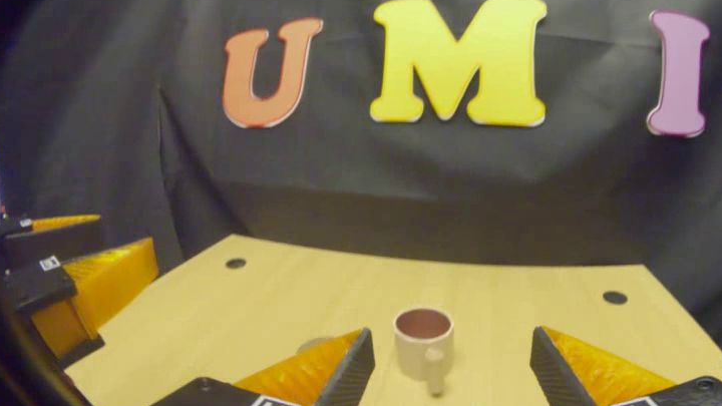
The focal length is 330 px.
From the viewpoint of this shot, is the cup @ [424, 341] under 20 inches away? Answer yes or no.
Yes
Range to the surface at [703, 235] (inches)? Roughly is fine. Use a full sentence.
The camera sees the surface at [703, 235] at a depth of 15 inches.
Camera distance of the surface at [259, 358] (inches)? Roughly is fine. Use a full sentence.
From the lens, the surface at [259, 358] is about 17 inches away.
What's the extra depth of the surface at [344, 240] beyond the surface at [638, 371] (inches)? Roughly is fine. Use a full sentence.
Depth-wise, the surface at [344, 240] exceeds the surface at [638, 371] by 27 inches.
how far away is the surface at [718, 304] from the camera in this shot
I need it in inches. Roughly is fine. Use a full sentence.
Seen from the camera, the surface at [718, 304] lies at a depth of 15 inches.
